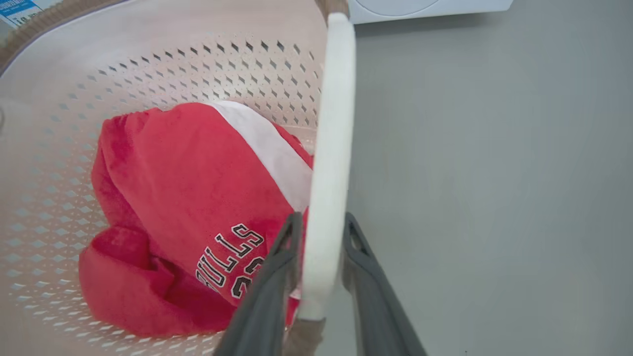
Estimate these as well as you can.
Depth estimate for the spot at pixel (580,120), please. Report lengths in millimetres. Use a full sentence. The distance from the camera to the spot at pixel (580,120) is 218 millimetres.
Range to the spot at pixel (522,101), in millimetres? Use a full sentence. Relative to the camera, the spot at pixel (522,101) sits at a depth of 236 millimetres.
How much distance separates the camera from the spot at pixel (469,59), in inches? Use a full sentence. The spot at pixel (469,59) lies at roughly 10.3 inches from the camera.
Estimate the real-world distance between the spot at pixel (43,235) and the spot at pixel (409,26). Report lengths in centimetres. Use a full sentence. The Euclidean distance from the spot at pixel (43,235) to the spot at pixel (409,26) measures 42.2 centimetres.
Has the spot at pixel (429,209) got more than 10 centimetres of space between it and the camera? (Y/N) Y
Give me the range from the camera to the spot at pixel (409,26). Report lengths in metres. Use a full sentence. The spot at pixel (409,26) has a depth from the camera of 0.289 metres.
